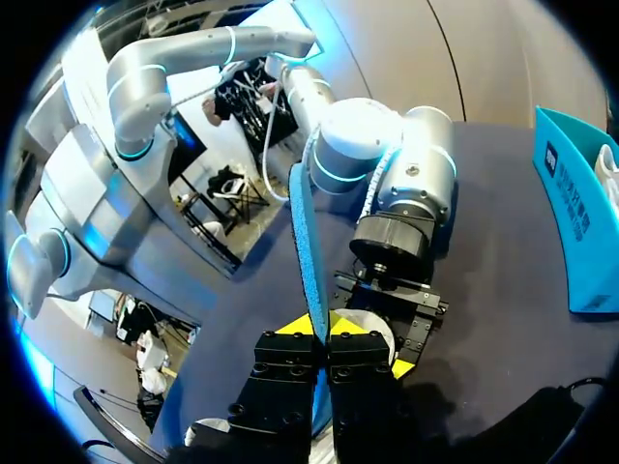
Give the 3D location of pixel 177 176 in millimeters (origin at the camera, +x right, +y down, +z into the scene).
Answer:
(-1782, -753, 1942)

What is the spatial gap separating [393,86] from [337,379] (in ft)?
6.168

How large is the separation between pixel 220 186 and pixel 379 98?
1919 mm

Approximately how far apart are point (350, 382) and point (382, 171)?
0.796 ft

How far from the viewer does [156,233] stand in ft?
1.622

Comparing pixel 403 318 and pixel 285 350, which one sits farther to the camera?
pixel 403 318

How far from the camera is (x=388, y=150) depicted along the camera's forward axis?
240 millimetres

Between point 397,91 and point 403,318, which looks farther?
point 397,91

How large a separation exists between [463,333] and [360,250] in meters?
0.171

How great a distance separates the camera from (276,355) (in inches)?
2.99

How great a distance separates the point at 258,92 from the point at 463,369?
1.520 metres

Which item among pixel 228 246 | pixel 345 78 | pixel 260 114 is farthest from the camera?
pixel 228 246

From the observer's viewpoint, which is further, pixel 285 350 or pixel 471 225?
pixel 471 225

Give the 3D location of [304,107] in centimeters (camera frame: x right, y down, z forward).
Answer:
(-3.7, -25.3, 33.6)

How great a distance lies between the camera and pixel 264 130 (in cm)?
117.3

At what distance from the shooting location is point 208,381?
0.274 metres

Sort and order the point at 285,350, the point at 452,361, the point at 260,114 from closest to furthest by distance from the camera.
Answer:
the point at 285,350 < the point at 452,361 < the point at 260,114

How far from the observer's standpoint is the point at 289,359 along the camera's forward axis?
0.076 meters

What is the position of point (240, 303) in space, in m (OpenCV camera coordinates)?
(-0.169, 0.133, 0.377)

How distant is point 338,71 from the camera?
4.583ft

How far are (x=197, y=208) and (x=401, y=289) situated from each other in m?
2.803

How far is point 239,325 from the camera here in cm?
34.0

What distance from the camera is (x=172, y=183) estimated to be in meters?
1.926
